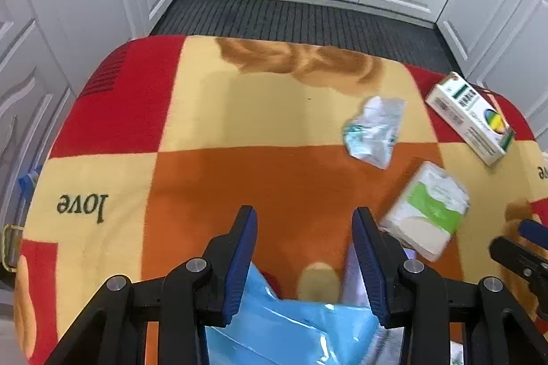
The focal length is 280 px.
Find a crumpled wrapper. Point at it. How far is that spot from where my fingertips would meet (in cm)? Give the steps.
Where the fingertips would meet: at (302, 220), depth ≈ 13.1 cm
Crumpled wrapper: at (373, 131), depth ≈ 21.5 cm
Ahead = object depth − fingertip depth = 21.5 − 13.1 = 8.4 cm
Right of the fingertips ≈ 5.6 cm
Down from the fingertips ≈ -4.9 cm
Straight-line distance = √(ahead² + right² + down²) = √(8.4² + 5.6² + (-4.9)²) = 11.2 cm
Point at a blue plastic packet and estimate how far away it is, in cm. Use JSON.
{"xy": [294, 344], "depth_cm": 12.2}
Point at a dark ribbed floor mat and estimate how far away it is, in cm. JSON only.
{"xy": [297, 20], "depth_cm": 117.9}
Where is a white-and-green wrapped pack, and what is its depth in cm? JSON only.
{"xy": [428, 214], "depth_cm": 18.9}
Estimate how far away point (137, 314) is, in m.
0.061
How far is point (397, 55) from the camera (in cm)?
115.7
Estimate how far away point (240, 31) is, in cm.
108.3
